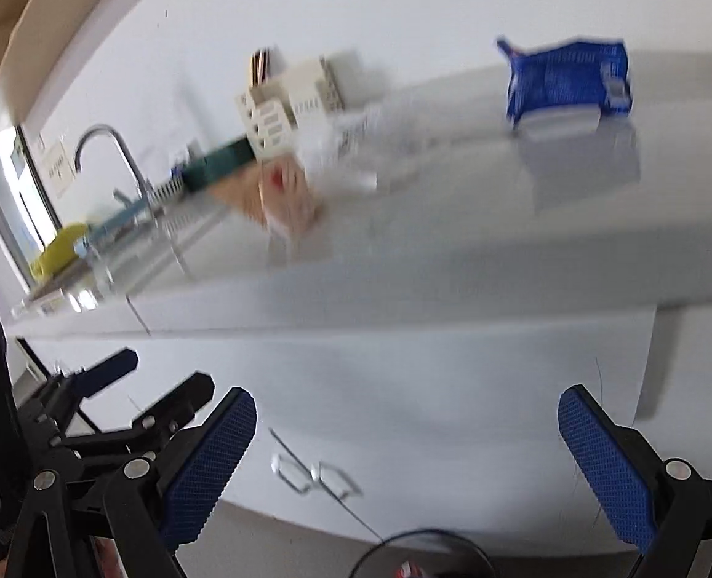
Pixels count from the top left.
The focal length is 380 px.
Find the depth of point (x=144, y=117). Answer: Roughly 93.7 centimeters from the viewpoint.
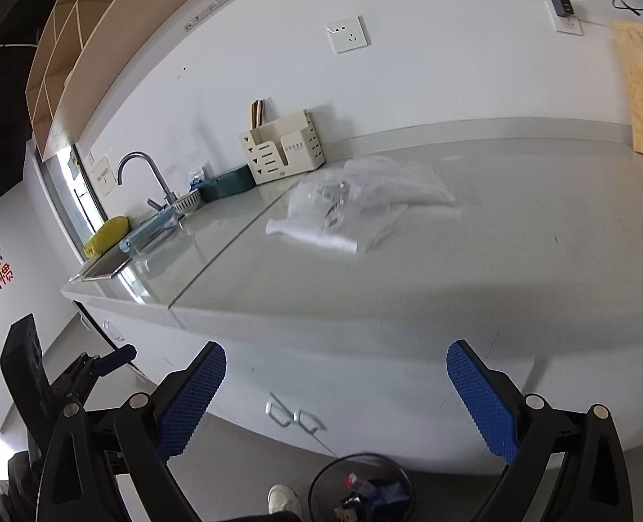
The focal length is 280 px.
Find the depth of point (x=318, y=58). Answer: Roughly 59.0 centimeters from the viewpoint.
